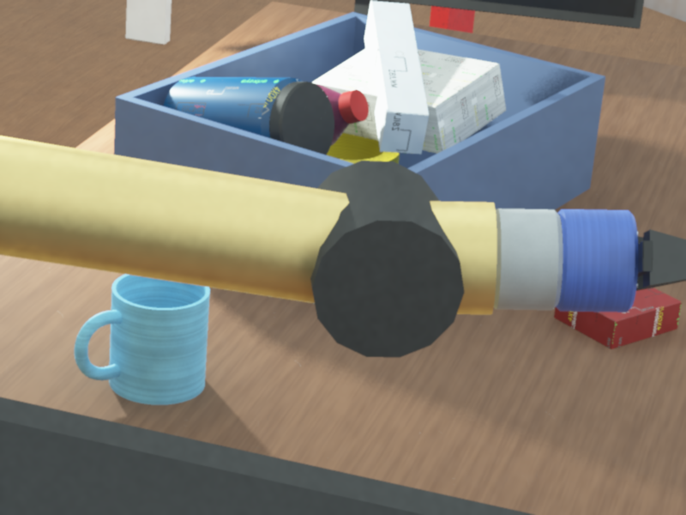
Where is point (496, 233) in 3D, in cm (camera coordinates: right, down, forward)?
(9.3, -1.5, 113.3)

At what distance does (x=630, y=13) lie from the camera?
6.747 ft

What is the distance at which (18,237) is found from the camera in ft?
3.59

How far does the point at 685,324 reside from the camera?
161.7 centimetres

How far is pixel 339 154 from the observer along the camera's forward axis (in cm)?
185.8

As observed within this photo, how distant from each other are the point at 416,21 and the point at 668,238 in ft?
12.90

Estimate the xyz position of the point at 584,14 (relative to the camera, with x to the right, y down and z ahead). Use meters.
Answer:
(0.268, -0.269, 2.064)

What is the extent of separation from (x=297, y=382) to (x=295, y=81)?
32.6 cm

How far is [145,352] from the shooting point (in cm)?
139.1

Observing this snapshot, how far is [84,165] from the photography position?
1.10m

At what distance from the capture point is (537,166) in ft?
5.83

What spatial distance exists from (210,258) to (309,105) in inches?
22.34

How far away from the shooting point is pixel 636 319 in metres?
1.56

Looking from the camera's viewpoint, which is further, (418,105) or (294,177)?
(418,105)

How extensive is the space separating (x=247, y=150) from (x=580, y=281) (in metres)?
0.55

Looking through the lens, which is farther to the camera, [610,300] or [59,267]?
[59,267]

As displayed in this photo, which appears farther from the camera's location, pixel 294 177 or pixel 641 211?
pixel 641 211

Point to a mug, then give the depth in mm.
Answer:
(152, 340), 1386 mm
